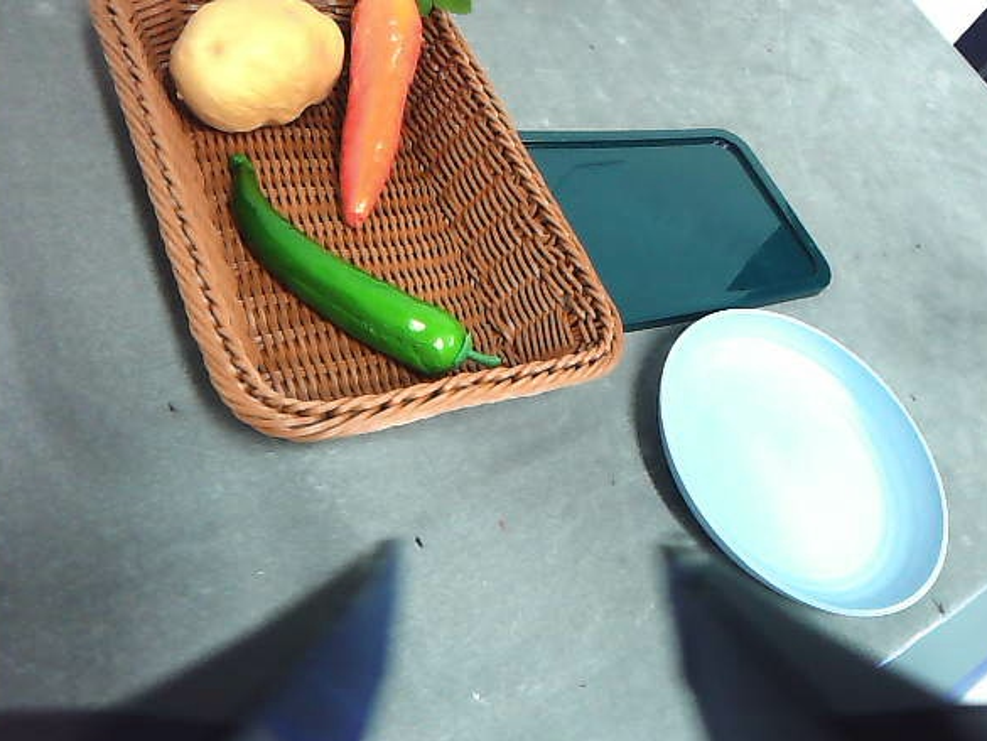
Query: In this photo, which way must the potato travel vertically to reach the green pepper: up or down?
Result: down
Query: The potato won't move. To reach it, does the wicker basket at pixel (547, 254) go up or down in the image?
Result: up
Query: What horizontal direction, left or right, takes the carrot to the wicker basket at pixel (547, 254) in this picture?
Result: right
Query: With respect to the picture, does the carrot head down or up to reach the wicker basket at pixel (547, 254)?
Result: down
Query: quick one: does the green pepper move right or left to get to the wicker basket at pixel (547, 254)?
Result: right
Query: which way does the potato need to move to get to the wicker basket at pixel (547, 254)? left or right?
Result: right
